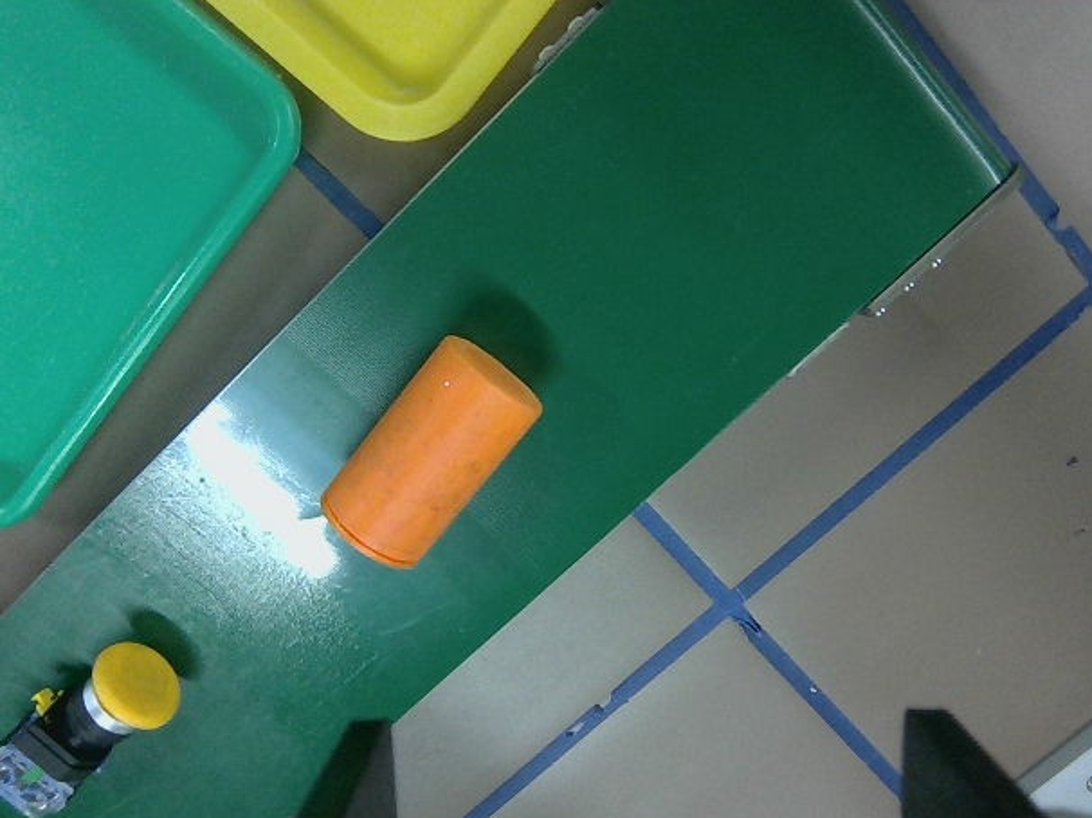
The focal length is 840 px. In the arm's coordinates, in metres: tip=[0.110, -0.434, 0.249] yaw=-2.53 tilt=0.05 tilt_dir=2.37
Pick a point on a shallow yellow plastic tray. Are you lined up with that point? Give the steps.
Shallow yellow plastic tray: pixel (402, 65)
Where the gripper would land: (605, 497)
Offset right in the image ~ -0.084 m
Offset up in the image ~ 0.183 m
Image right, in the arm's axes = (cos(yaw), sin(yaw)) = (cos(-2.53), sin(-2.53)) = (-0.819, -0.574)
Image up, in the arm's axes = (-sin(yaw), cos(yaw)) = (0.574, -0.819)
Move = offset right * image right + offset up * image up = -0.084 * (-0.819, -0.574) + 0.183 * (0.574, -0.819) = (0.174, -0.102) m
Goal = tip + move = (0.110, -0.434) + (0.174, -0.102) = (0.284, -0.536) m
Distance to move = sqrt(0.174**2 + (-0.102)**2) = 0.202 m
Lined up (within 0.02 m)? 0.202 >= 0.02, so no
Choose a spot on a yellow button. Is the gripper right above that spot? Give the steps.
Yellow button: pixel (134, 678)
Where the gripper would land: (605, 497)
Offset right in the image ~ -0.197 m
Offset up in the image ~ -0.071 m
Image right, in the arm's axes = (cos(yaw), sin(yaw)) = (cos(-2.53), sin(-2.53)) = (-0.819, -0.574)
Image up, in the arm's axes = (-sin(yaw), cos(yaw)) = (0.574, -0.819)
Move = offset right * image right + offset up * image up = -0.197 * (-0.819, -0.574) + (-0.071) * (0.574, -0.819) = (0.121, 0.171) m
Goal = tip + move = (0.110, -0.434) + (0.121, 0.171) = (0.231, -0.263) m
Distance to move = sqrt(0.121**2 + 0.171**2) = 0.209 m
Lined up (within 0.02 m)? 0.209 >= 0.02, so no
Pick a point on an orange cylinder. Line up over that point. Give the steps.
Orange cylinder: pixel (462, 413)
Where the gripper would land: (605, 497)
Offset right in the image ~ -0.053 m
Offset up in the image ~ 0.041 m
Image right, in the arm's axes = (cos(yaw), sin(yaw)) = (cos(-2.53), sin(-2.53)) = (-0.819, -0.574)
Image up, in the arm's axes = (-sin(yaw), cos(yaw)) = (0.574, -0.819)
Move = offset right * image right + offset up * image up = -0.053 * (-0.819, -0.574) + 0.041 * (0.574, -0.819) = (0.067, -0.003) m
Goal = tip + move = (0.110, -0.434) + (0.067, -0.003) = (0.177, -0.437) m
Distance to move = sqrt(0.067**2 + (-0.003)**2) = 0.067 m
Lined up before moving (within 0.02 m)? 0.067 >= 0.02, so no
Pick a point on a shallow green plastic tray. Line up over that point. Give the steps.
Shallow green plastic tray: pixel (150, 134)
Where the gripper would land: (605, 497)
Offset right in the image ~ -0.197 m
Offset up in the image ~ 0.158 m
Image right, in the arm's axes = (cos(yaw), sin(yaw)) = (cos(-2.53), sin(-2.53)) = (-0.819, -0.574)
Image up, in the arm's axes = (-sin(yaw), cos(yaw)) = (0.574, -0.819)
Move = offset right * image right + offset up * image up = -0.197 * (-0.819, -0.574) + 0.158 * (0.574, -0.819) = (0.252, -0.016) m
Goal = tip + move = (0.110, -0.434) + (0.252, -0.016) = (0.362, -0.450) m
Distance to move = sqrt(0.252**2 + (-0.016)**2) = 0.253 m
Lined up before moving (within 0.02 m)? 0.253 >= 0.02, so no
